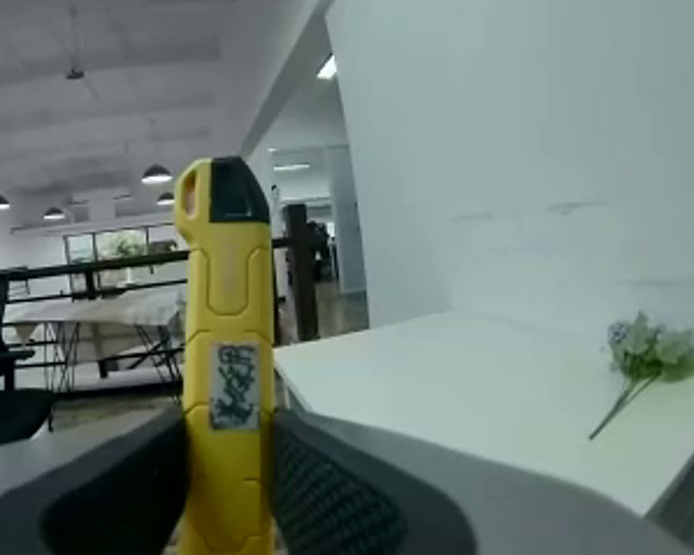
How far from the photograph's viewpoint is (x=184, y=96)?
16.577 feet

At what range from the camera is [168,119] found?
5.114 m

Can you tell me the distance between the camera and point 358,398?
2.193 feet

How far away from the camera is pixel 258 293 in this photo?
0.106 m

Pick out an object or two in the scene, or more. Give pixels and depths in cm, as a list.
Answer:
- small sticker (235, 384): 10.0 cm

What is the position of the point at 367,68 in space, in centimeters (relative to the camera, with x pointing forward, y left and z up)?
(135.7, -12.9, 86.0)

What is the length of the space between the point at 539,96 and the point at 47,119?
6639 millimetres

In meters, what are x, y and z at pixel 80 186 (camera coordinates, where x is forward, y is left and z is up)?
(4.658, 4.473, 1.519)

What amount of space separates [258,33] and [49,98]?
4.041m

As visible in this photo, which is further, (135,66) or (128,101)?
(128,101)

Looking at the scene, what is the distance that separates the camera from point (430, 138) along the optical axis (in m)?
1.153

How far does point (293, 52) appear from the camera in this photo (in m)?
1.937

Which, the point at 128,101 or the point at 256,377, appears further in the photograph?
the point at 128,101

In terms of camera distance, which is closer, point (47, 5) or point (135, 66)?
point (47, 5)

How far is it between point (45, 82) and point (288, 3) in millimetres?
4199

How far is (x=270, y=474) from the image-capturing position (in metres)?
0.101

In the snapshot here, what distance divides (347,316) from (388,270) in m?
2.961

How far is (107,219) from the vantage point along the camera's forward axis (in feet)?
15.877
